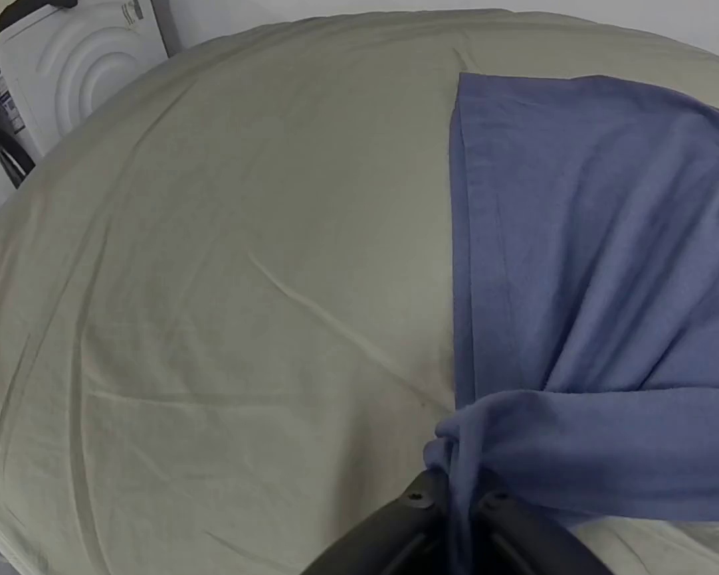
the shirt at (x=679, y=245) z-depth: 6.5 in
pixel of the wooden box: Not in view
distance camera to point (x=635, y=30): 23.4 in
